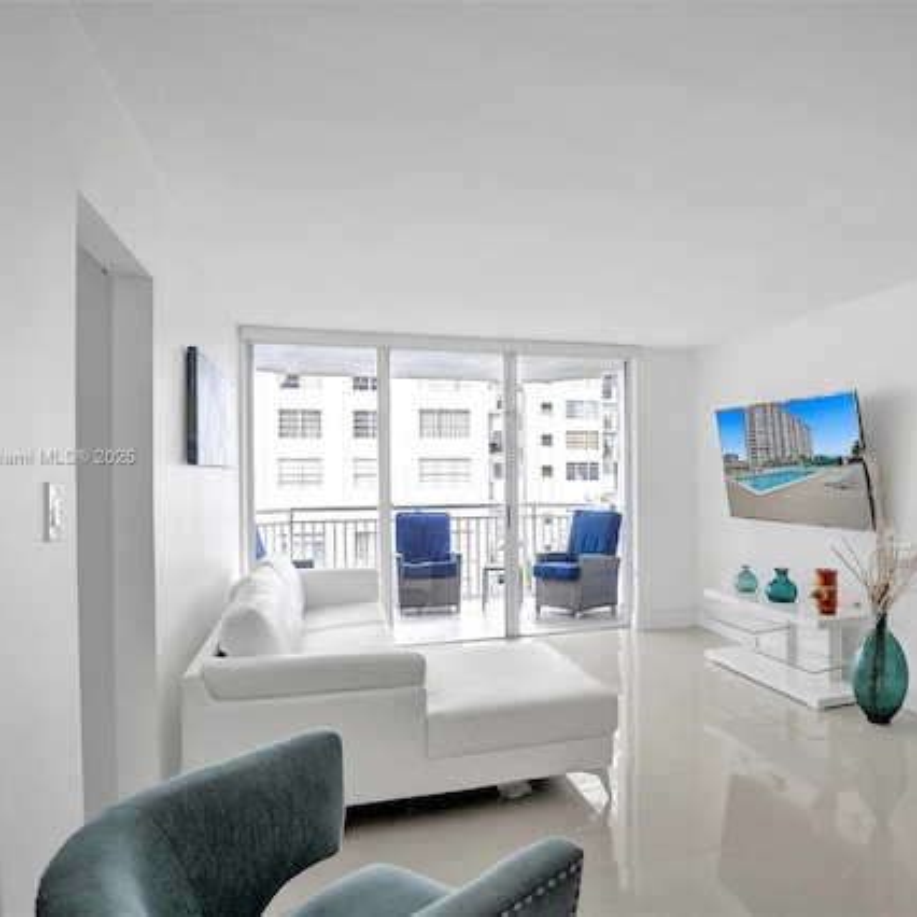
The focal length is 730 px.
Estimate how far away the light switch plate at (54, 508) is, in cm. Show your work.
Edges: (53, 482), (52, 542)
Actual size ≈ 12.5 cm
Apparent size = √((53 - 52)² + (542 - 482)²) = 60 px
Depth = focal length · actual size / apparent size = 730 · 12.5 / 60 = 152.1 cm
